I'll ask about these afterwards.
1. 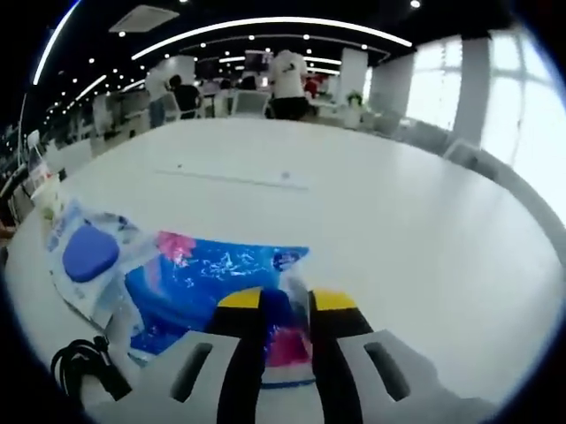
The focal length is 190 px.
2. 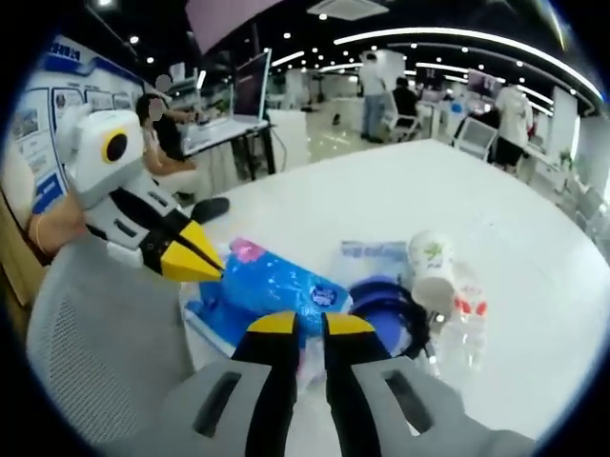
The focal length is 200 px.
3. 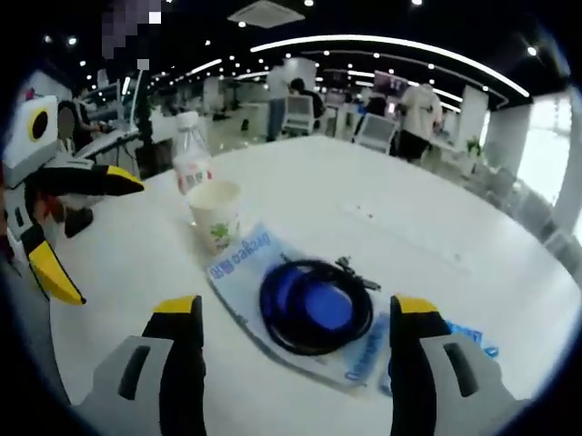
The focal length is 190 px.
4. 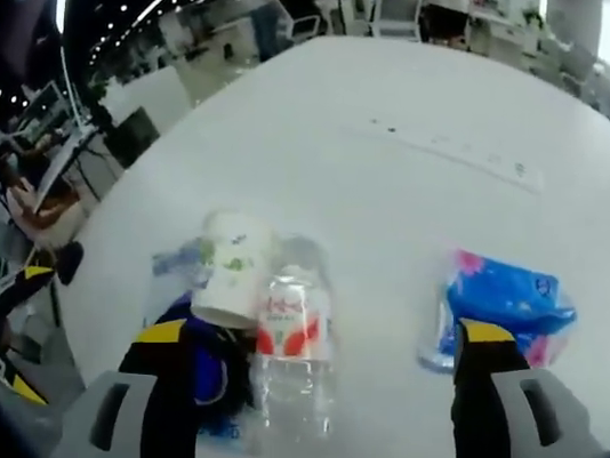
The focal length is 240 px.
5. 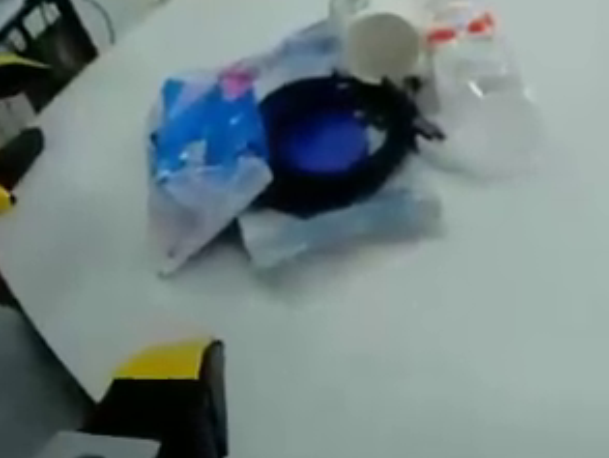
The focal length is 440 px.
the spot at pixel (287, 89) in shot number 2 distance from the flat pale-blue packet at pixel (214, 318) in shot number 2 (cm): 559.6
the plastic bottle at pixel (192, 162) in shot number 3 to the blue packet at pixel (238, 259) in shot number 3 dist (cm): 14.4
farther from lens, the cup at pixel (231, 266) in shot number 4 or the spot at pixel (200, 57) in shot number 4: spot at pixel (200, 57) in shot number 4
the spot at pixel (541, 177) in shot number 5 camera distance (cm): 21.5
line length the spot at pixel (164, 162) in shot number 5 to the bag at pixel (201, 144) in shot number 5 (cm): 3.8
